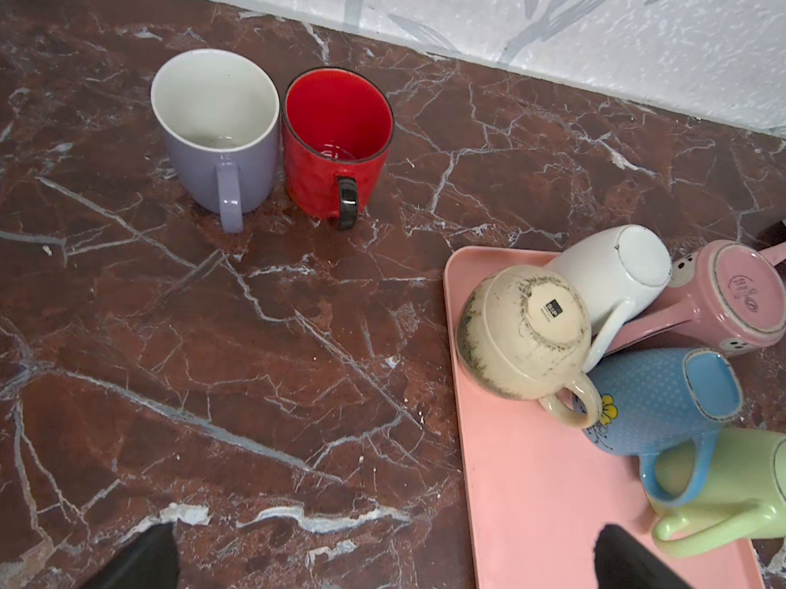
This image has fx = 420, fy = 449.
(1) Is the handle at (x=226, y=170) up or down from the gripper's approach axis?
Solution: up
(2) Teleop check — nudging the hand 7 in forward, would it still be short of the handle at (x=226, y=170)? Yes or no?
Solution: yes
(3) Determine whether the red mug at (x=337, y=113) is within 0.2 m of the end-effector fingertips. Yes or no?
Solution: no
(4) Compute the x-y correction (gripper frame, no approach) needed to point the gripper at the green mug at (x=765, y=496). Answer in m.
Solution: 0.266 m right, 0.150 m down
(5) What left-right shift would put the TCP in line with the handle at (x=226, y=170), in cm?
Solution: 11.3 cm left
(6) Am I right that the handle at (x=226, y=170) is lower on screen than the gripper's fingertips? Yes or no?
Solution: no
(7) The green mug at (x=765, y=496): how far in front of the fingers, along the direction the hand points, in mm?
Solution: 142 mm
